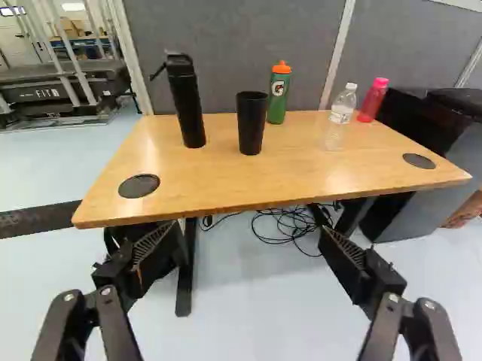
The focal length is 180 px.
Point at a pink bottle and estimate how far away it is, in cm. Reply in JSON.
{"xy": [373, 100], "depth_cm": 74.5}
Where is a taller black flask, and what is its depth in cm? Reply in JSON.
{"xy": [187, 105], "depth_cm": 50.3}
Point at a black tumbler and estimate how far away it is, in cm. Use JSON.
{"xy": [250, 124], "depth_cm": 49.9}
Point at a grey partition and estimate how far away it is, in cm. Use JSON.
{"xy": [234, 45], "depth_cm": 71.8}
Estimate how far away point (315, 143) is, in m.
0.64
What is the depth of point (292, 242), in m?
1.14
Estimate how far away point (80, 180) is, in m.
1.57
